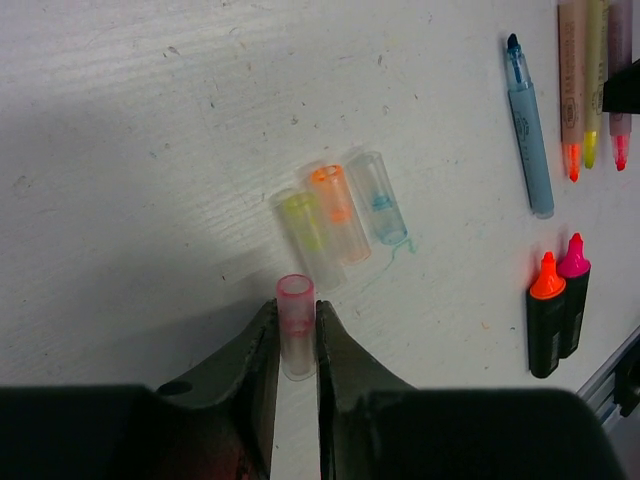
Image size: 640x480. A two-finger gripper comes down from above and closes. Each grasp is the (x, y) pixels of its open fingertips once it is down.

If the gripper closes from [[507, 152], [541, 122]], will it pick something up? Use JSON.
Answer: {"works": true}

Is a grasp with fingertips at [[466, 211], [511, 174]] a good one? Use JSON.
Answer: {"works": false, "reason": "misses"}

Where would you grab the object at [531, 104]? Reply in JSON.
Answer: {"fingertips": [[502, 167], [546, 121]]}

